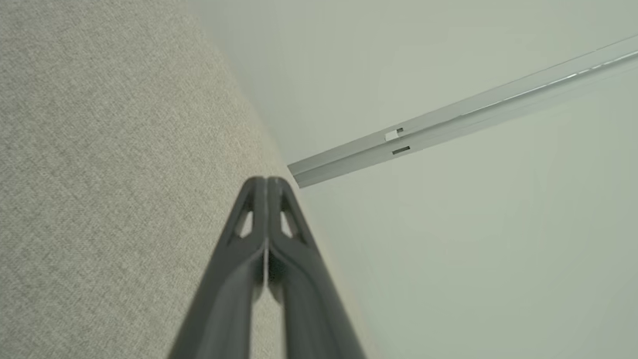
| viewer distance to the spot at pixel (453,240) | 908 millimetres |
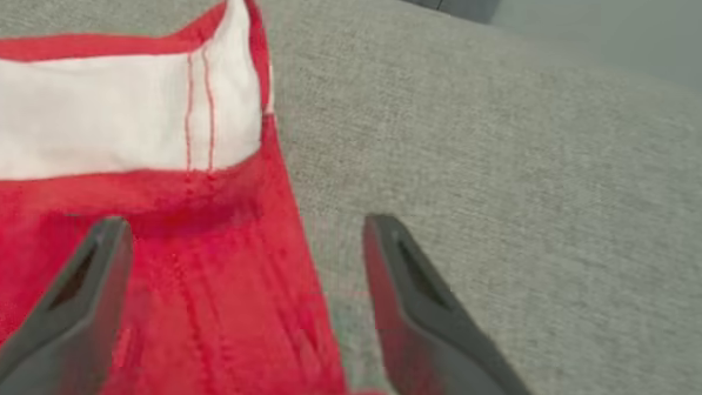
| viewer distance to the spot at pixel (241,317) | 127 millimetres |
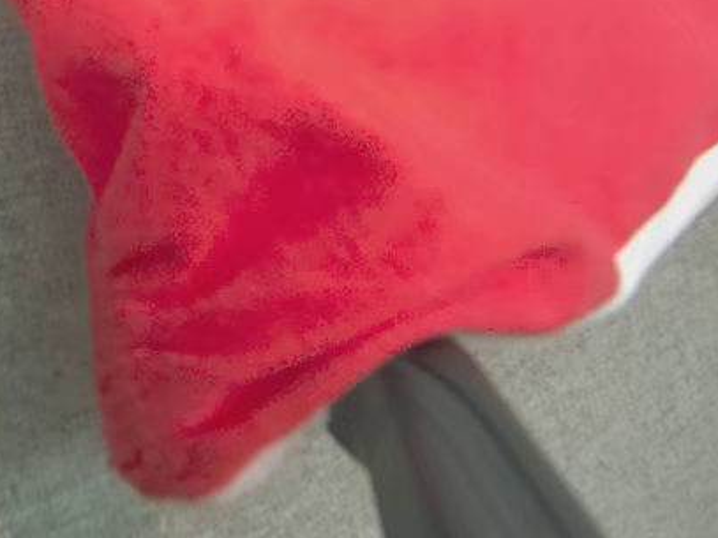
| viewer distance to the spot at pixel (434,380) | 82 millimetres |
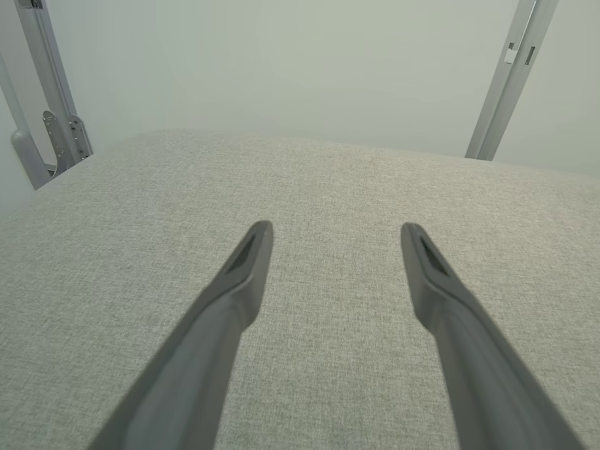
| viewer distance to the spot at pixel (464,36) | 589 millimetres |
